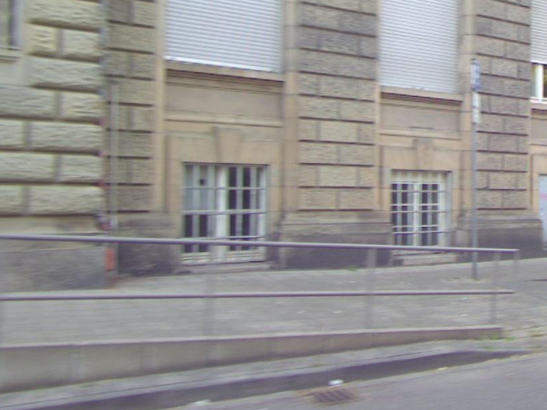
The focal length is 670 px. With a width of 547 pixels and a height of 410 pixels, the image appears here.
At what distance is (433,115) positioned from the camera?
11690 mm

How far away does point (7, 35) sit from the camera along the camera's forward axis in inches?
328

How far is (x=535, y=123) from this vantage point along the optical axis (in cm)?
1269

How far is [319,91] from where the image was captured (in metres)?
10.6

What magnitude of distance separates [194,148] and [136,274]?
1.94 meters

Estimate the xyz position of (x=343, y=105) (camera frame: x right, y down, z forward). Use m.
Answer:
(1.15, -1.54, 10.75)

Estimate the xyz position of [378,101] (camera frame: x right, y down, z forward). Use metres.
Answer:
(1.81, -1.71, 11.32)

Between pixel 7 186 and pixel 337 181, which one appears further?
pixel 337 181

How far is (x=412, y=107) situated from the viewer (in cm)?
1158

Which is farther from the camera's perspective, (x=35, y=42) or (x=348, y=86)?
(x=348, y=86)

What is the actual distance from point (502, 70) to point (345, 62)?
3.40 metres

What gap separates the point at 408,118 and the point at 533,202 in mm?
3267

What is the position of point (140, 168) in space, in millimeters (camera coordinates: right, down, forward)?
(-1721, -481, 9589)

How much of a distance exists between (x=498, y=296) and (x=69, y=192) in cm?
524

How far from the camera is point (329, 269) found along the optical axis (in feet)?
32.8

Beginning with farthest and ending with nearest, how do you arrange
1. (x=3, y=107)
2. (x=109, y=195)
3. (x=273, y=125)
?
(x=273, y=125)
(x=109, y=195)
(x=3, y=107)

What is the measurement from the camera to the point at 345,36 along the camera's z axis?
1070 cm

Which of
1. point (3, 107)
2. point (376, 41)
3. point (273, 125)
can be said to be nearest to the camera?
point (3, 107)

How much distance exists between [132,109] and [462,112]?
19.0 ft

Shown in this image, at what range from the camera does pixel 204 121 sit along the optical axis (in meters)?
10.1

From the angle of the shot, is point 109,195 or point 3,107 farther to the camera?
point 109,195

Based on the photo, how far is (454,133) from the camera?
1182cm

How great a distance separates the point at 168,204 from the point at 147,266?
2.97 ft
